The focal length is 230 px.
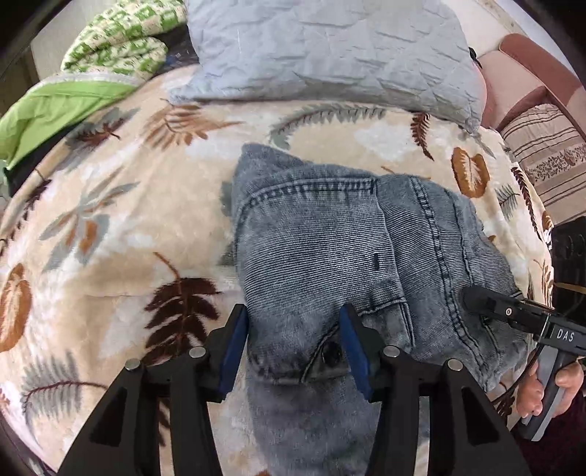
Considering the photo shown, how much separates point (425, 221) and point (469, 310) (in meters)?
0.075

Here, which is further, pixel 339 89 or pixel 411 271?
pixel 339 89

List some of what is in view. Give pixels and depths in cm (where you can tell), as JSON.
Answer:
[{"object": "grey pillow", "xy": [330, 55]}, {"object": "leaf-print blanket", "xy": [110, 220], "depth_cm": 17.2}, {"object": "denim jeans", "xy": [330, 256], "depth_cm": 12.9}, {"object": "button", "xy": [332, 353], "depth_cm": 11.0}]

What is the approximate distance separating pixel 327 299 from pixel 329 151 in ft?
0.652

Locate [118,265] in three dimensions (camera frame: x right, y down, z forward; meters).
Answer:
(-0.150, 0.011, 0.152)

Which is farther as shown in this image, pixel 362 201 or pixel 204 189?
pixel 204 189

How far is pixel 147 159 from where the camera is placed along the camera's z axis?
21.3cm

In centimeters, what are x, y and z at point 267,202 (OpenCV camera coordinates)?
(-1.4, -2.9, 12.8)

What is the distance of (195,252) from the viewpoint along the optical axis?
0.174 metres

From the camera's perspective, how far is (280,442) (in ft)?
0.282

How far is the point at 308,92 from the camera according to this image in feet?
0.923

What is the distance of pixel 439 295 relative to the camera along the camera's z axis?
12.8cm

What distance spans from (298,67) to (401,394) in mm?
363

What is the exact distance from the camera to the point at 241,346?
9.8cm

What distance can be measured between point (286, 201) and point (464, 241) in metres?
0.149

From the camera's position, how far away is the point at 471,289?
0.415ft

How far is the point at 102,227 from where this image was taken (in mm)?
167

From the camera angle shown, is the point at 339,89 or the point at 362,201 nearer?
the point at 362,201
